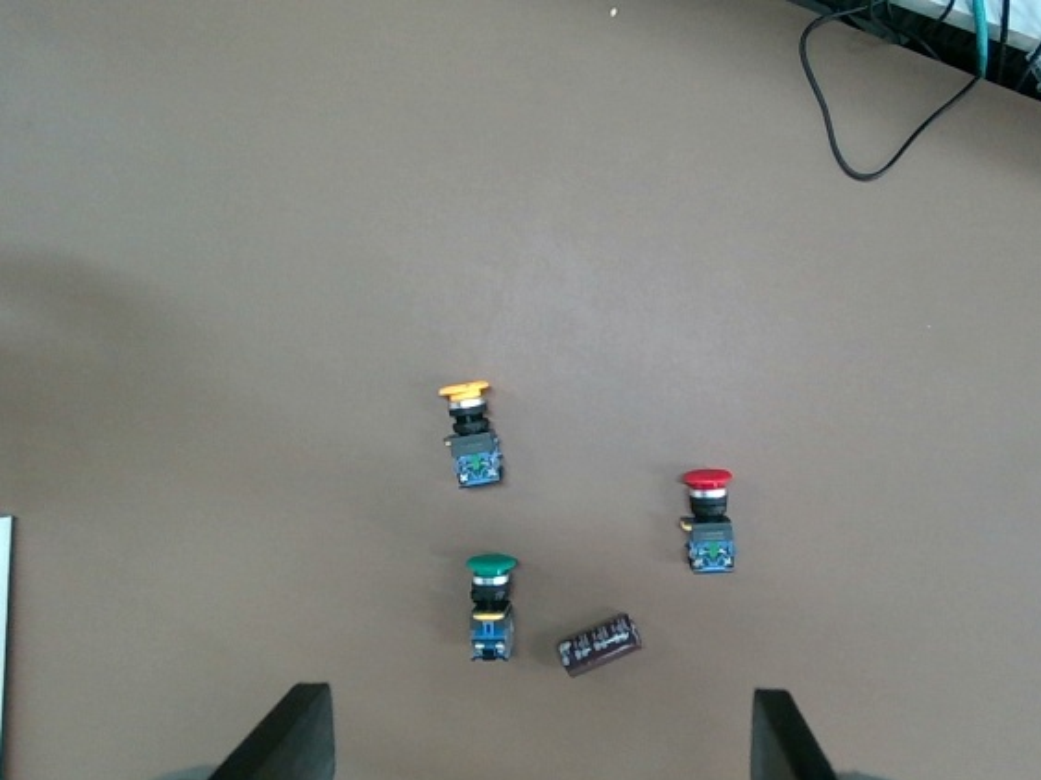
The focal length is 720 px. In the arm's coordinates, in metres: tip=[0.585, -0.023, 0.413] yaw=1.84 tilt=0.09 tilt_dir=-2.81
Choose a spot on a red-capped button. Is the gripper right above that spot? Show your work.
Red-capped button: pixel (705, 479)
Going straight down, the gripper lands at: (581, 508)
Gap right in the image ≈ 0.097 m
Gap up in the image ≈ 0.023 m
Image right, in the arm's axes = (cos(yaw), sin(yaw)) = (cos(1.84), sin(1.84)) = (-0.266, 0.964)
Image up, in the arm's axes = (-sin(yaw), cos(yaw)) = (-0.964, -0.266)
Move = gap right · image right + gap up · image up = 0.097 · (-0.266, 0.964) + 0.023 · (-0.964, -0.266) = (-0.048, 0.087) m
Goal = tip + move = (0.585, -0.023) + (-0.048, 0.087) = (0.537, 0.064) m
Length of the move = √((-0.048)² + 0.087²) = 0.099 m
Lined up (within 0.02 m)? 0.099 ≥ 0.02, so no
